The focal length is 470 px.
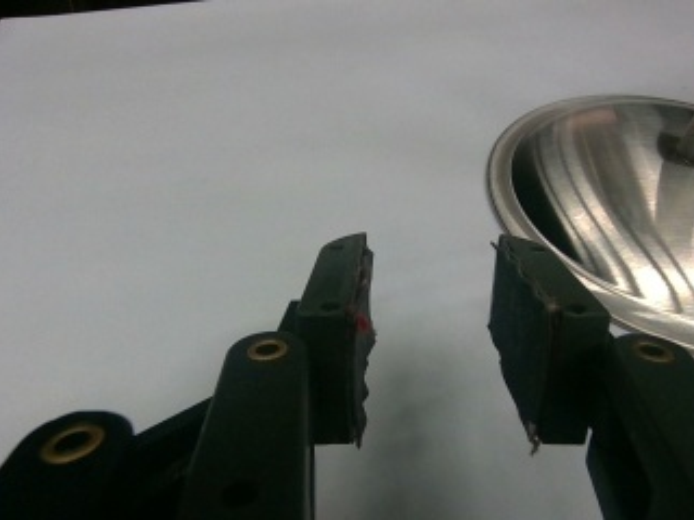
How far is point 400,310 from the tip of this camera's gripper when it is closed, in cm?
3.9

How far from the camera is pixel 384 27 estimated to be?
0.955 ft

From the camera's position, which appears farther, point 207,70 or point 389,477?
point 207,70

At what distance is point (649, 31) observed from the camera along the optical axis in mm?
278

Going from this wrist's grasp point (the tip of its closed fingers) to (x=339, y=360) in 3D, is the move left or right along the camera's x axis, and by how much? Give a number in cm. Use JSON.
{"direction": "left", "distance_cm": 2.1}

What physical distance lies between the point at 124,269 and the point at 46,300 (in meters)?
0.024

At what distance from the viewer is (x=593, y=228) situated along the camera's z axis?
16.1cm

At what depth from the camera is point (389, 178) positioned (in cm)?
19.1

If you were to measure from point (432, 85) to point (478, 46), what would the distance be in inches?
2.18

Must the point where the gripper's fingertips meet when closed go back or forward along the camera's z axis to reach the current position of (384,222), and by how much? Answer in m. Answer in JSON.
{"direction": "forward", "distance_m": 0.064}

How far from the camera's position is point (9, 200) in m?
0.193

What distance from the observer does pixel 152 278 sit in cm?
16.2

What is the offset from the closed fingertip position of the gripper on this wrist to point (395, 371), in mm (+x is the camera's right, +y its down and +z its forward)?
(-6, 30, 23)

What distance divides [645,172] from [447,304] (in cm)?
10.2

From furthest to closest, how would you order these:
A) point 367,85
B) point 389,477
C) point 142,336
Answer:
point 367,85, point 142,336, point 389,477

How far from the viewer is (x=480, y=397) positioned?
12.6 centimetres

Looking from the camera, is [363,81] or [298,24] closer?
[363,81]

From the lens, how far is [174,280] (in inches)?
6.32

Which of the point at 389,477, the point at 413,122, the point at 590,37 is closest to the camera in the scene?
the point at 389,477

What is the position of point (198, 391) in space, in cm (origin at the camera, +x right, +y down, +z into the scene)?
(-4.0, 3.6, 13.3)

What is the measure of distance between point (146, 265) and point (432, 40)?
8.28 inches

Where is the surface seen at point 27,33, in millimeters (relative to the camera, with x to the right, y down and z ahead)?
(-191, -136, 299)

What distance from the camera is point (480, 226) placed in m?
0.170

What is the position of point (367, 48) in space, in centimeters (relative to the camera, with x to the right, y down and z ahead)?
(1.2, -12.2, 27.1)

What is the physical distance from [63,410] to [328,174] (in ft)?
0.393

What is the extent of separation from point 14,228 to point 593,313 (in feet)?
0.645

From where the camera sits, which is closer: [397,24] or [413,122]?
[413,122]
